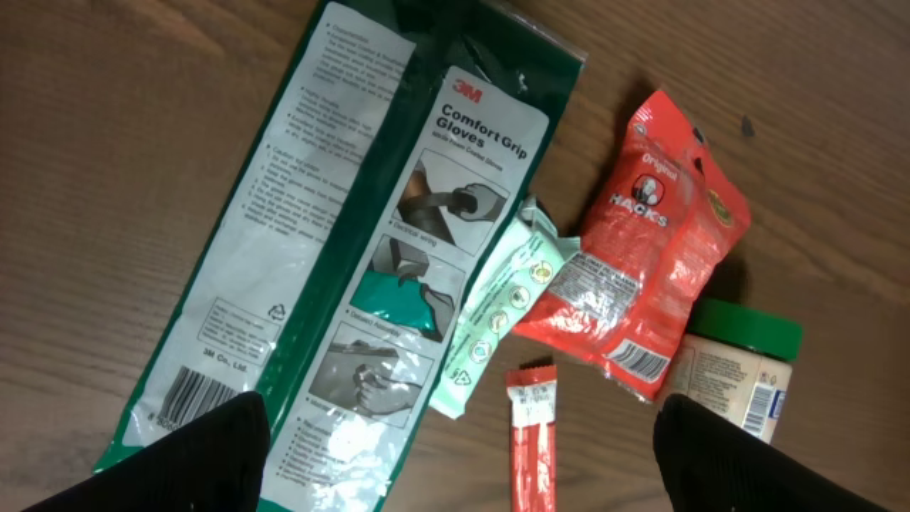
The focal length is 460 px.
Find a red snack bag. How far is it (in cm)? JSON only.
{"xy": [668, 219], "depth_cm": 26.2}
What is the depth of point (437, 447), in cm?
27.9
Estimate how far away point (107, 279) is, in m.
0.222
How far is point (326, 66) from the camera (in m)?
0.231
